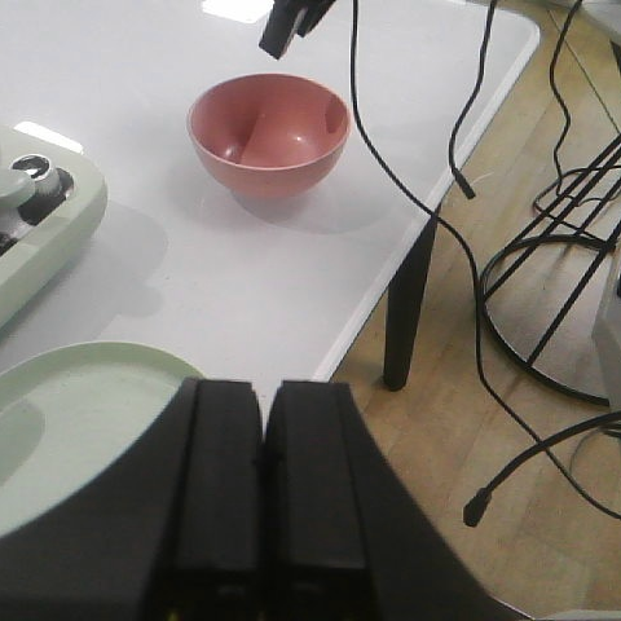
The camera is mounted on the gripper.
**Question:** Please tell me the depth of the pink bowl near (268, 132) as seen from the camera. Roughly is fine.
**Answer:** 57 cm.

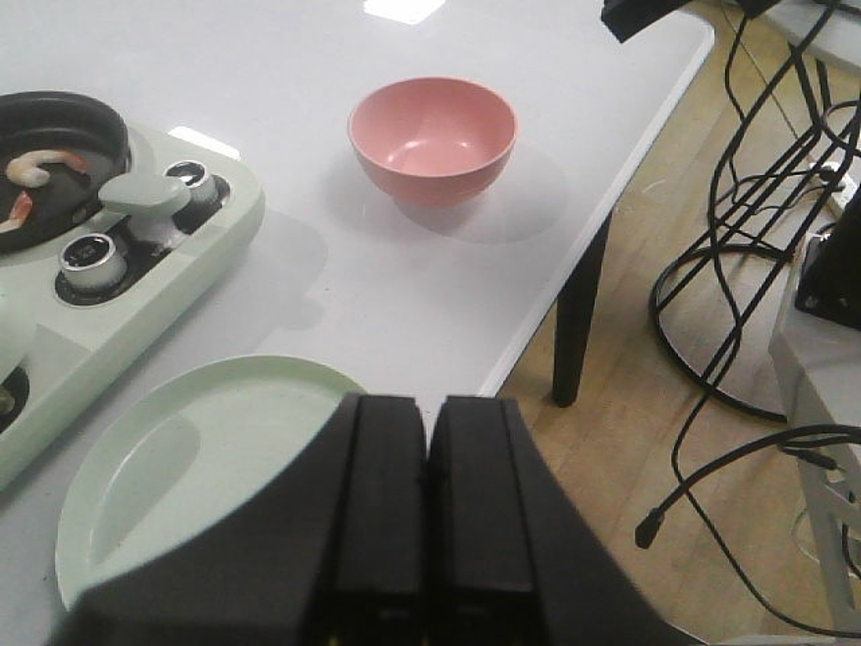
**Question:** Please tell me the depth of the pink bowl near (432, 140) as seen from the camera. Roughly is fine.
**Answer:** 57 cm.

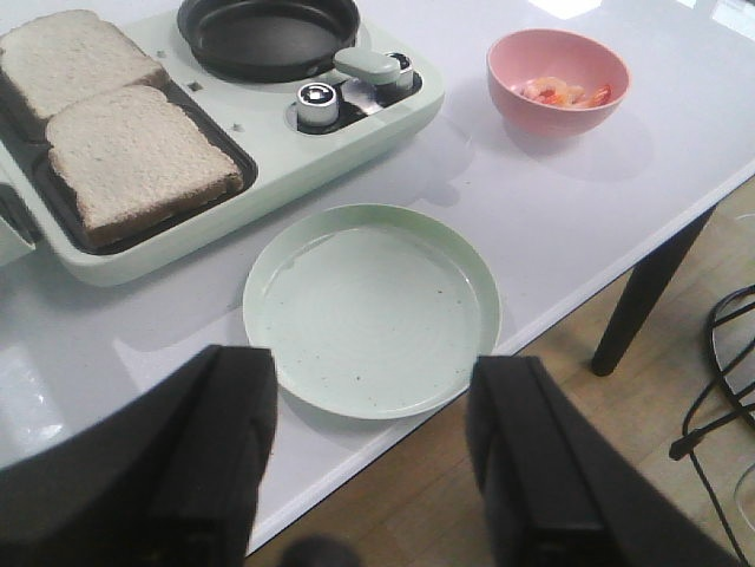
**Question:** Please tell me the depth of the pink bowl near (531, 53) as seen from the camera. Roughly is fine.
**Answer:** 60 cm.

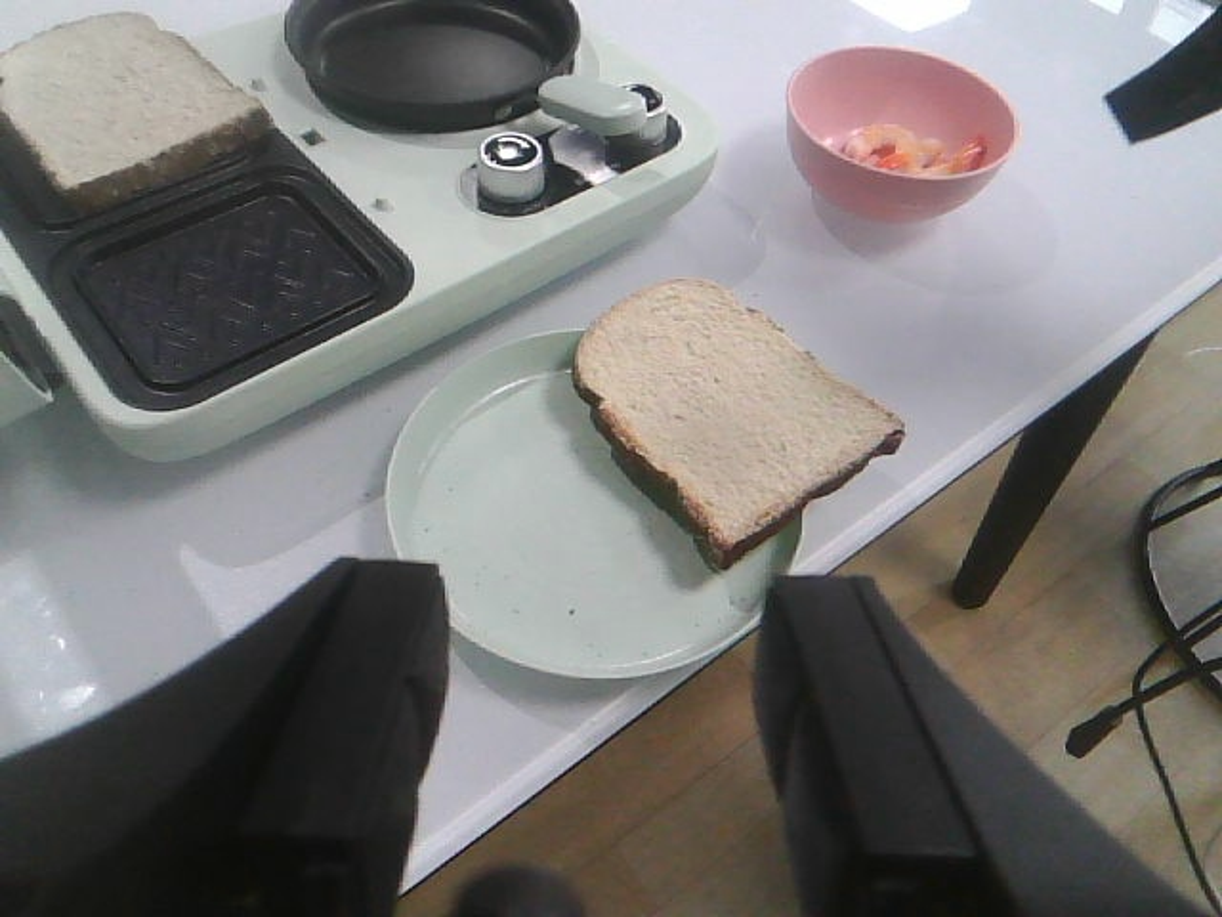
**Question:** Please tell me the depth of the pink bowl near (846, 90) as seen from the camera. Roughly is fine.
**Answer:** 60 cm.

